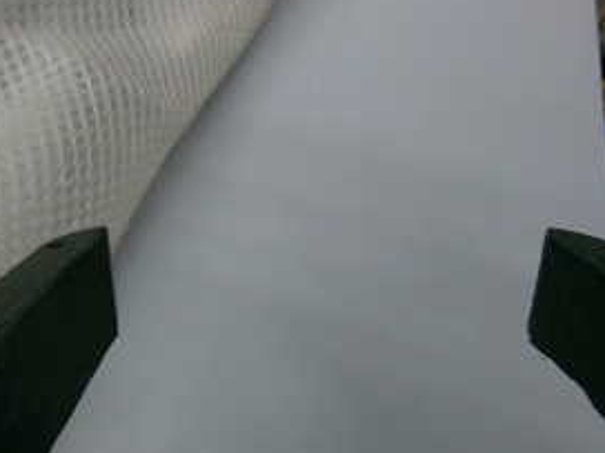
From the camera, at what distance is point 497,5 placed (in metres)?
0.250

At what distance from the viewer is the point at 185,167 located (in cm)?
17.4

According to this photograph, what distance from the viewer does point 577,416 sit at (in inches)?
5.56

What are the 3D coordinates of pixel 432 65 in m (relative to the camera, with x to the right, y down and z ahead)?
(0.058, -0.073, 0.219)

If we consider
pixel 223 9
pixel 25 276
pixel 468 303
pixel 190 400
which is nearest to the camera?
pixel 25 276

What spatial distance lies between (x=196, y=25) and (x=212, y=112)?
0.033 meters

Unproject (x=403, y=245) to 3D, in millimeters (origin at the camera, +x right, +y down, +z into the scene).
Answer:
(34, 6, 166)

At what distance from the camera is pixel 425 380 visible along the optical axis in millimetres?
142

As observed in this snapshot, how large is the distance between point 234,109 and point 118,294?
3.42 inches

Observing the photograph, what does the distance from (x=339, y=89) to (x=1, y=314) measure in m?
0.168

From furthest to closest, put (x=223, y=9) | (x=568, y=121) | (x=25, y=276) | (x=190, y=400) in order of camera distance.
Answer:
(x=568, y=121)
(x=223, y=9)
(x=190, y=400)
(x=25, y=276)

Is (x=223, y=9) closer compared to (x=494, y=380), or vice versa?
(x=494, y=380)

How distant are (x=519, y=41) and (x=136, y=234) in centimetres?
19.9

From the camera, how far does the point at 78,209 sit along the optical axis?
0.130 metres

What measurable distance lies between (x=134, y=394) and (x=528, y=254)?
0.134 meters

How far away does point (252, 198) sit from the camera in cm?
17.0

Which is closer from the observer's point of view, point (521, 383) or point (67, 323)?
point (67, 323)

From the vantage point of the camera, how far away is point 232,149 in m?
0.181

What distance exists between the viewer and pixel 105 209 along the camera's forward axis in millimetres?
136

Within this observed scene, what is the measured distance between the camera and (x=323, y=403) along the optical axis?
0.135m

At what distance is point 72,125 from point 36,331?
0.083 metres

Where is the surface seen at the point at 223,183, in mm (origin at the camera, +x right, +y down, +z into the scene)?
(-29, -16, 172)

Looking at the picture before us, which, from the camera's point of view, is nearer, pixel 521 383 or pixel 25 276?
pixel 25 276
